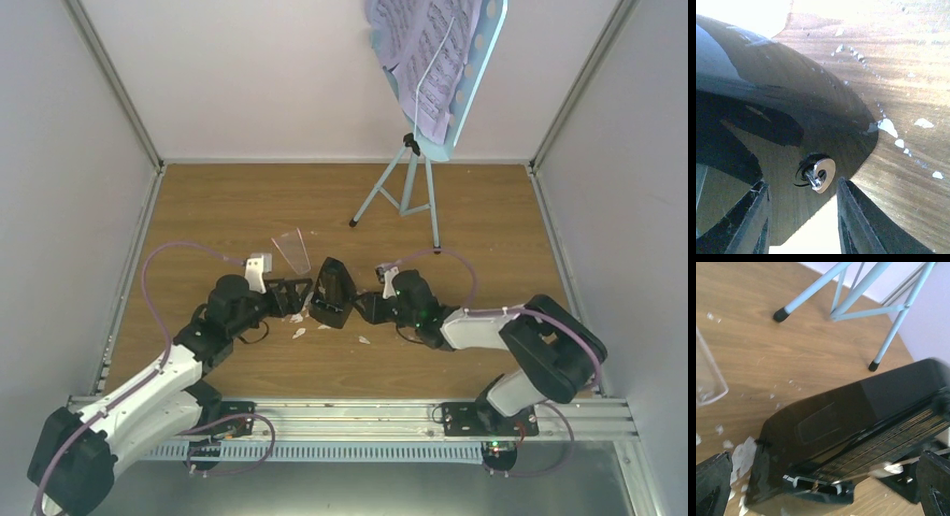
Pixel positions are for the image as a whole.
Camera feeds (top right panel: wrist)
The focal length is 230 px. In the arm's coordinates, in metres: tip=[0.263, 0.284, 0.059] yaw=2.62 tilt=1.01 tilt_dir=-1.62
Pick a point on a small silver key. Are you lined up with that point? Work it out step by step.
Small silver key: at (816, 173)
Where the gripper would land if lowered straight down: (822, 195)
Gap right in the picture ≈ 0.000 m
Gap up in the picture ≈ 0.009 m
Picture right, in the arm's axes = (cos(yaw), sin(yaw)) = (cos(2.62), sin(2.62)) = (-0.867, 0.498)
Picture up, in the arm's axes = (-sin(yaw), cos(yaw)) = (-0.498, -0.867)
Move = gap right · picture right + gap up · picture up = 0.000 · (-0.867, 0.498) + 0.009 · (-0.498, -0.867) = (-0.004, -0.008) m
Target = tip + move = (0.263, 0.284) + (-0.004, -0.008) = (0.259, 0.276) m
Distance to move = √((-0.004)² + (-0.008)²) = 0.009 m
Lined up (within 0.02 m)? 0.009 < 0.02, so yes
